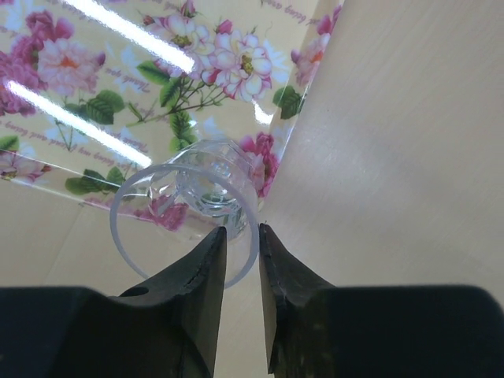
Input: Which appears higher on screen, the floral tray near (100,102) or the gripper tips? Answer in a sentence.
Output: The floral tray near (100,102) is higher in the frame.
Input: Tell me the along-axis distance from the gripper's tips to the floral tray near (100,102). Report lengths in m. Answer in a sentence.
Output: The axial distance from the jaws to the floral tray is 0.075 m.
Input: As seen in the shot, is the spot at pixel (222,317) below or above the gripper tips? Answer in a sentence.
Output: The spot at pixel (222,317) appears below the gripper tips in the shot.
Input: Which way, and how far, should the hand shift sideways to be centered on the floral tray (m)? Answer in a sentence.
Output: The arm's lateral step to align the jaws with the floral tray is 0.084 m left.
